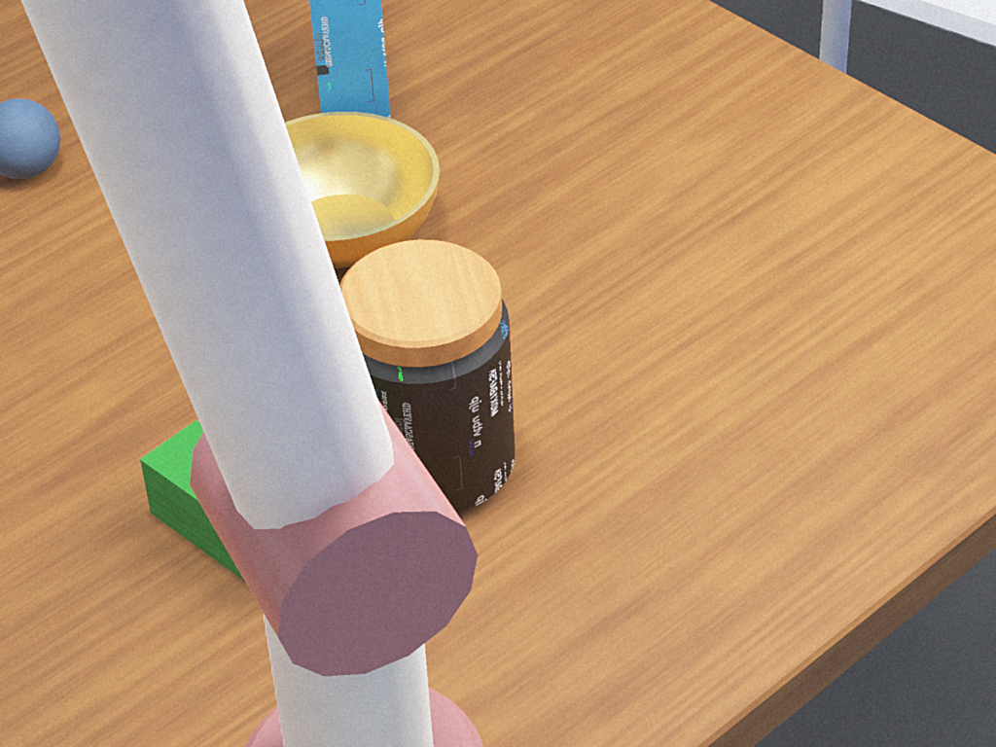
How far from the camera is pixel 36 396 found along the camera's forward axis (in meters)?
1.13

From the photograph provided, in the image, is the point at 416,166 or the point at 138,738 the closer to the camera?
the point at 138,738

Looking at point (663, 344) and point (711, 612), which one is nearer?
point (711, 612)

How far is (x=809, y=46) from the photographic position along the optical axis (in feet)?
8.26

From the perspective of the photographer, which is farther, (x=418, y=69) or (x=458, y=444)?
(x=418, y=69)

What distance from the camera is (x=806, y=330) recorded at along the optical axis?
3.772ft

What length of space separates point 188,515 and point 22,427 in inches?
4.75

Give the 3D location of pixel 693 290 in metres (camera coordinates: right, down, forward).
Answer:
(0.098, -0.042, 1.174)

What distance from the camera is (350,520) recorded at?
0.77 m

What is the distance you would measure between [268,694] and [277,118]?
0.37 metres

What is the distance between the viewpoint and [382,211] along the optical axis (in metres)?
1.22

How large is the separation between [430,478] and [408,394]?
0.644 ft

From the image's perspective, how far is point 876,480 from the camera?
1073 millimetres

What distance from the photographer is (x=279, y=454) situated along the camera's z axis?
29.77 inches

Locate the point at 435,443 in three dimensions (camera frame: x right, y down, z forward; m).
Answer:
(-0.027, 0.030, 1.027)

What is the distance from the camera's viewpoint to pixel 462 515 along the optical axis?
1.07 m

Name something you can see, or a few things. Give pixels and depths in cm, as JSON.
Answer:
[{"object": "jar", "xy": [439, 360], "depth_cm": 99.9}, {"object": "bowl", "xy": [364, 180], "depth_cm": 123.4}]

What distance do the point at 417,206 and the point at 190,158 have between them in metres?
0.51
